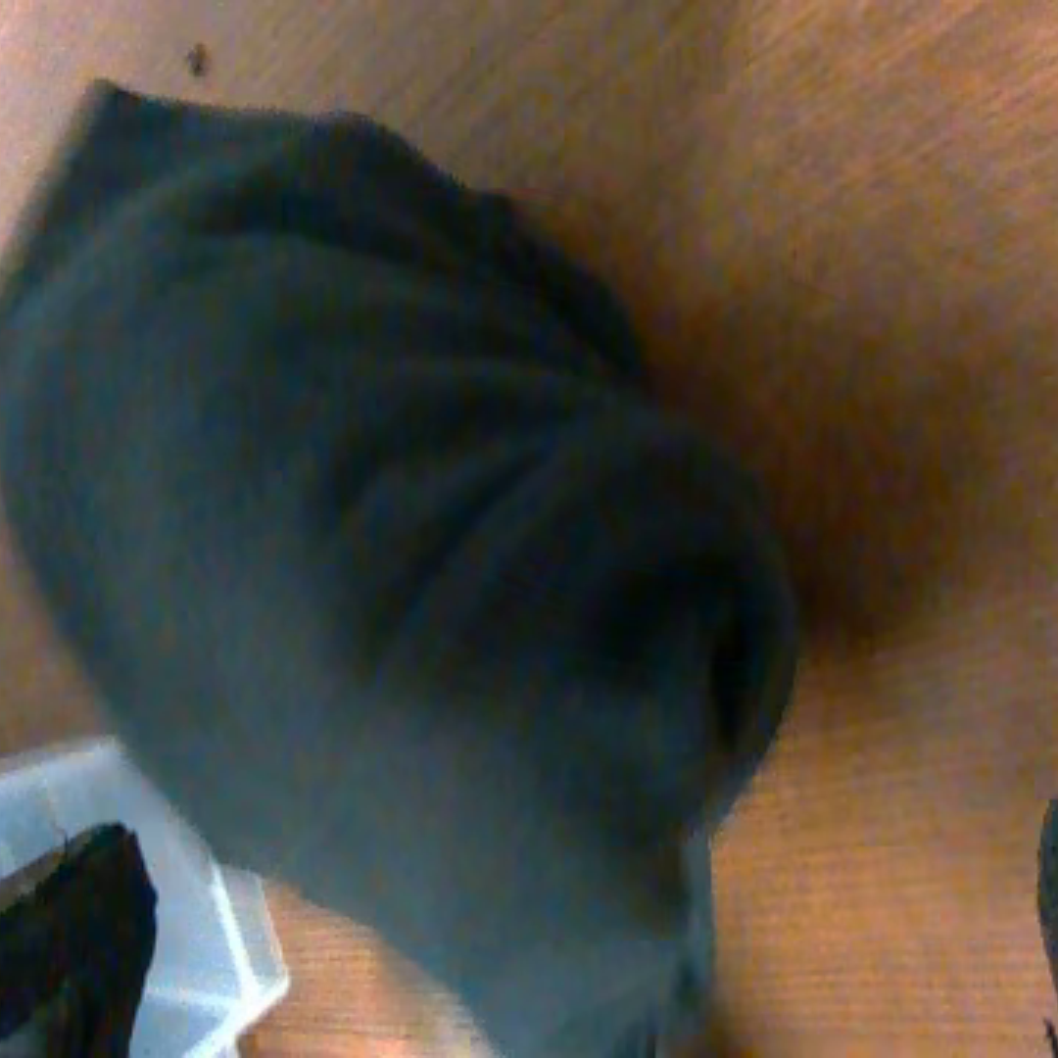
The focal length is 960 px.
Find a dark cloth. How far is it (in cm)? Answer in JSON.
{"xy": [404, 562], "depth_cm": 9.3}
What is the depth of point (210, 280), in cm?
10.8
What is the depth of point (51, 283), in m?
0.12
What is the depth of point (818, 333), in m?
0.13
